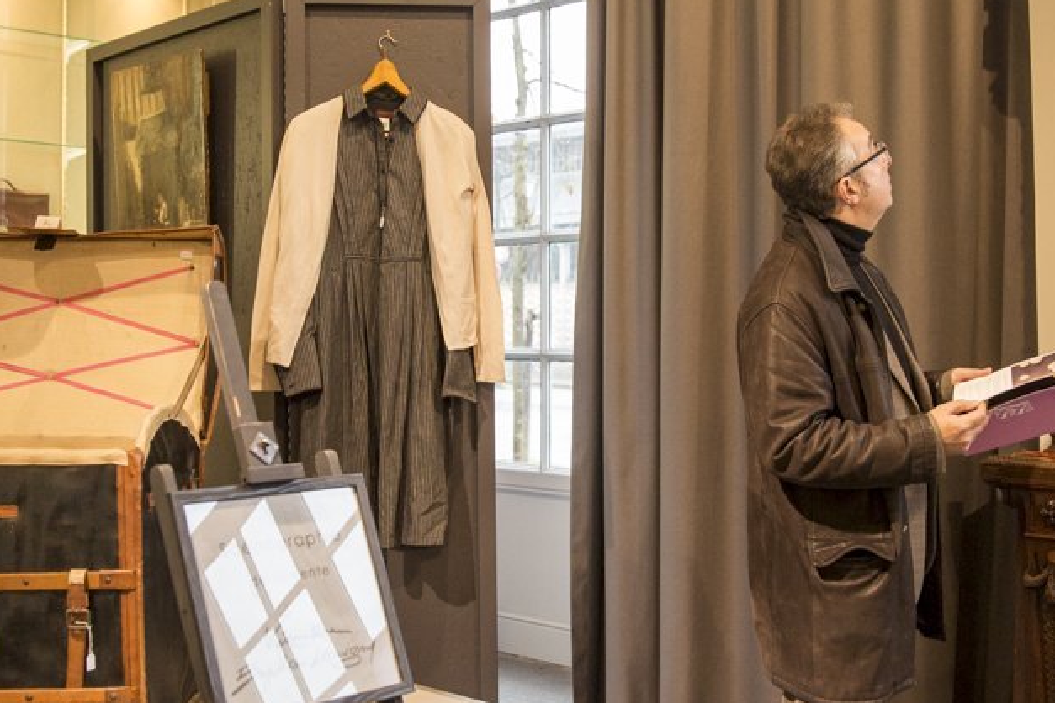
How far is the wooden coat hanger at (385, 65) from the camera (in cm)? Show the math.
Opposite edges: (386, 30), (386, 94)
Real size ≈ 14.7 cm
Apparent size = 94 - 30 = 64 px
Focal length ≈ 1340 px
Depth = focal length * real size / apparent size = 1340 * 14.7 / 64 = 307.8 cm
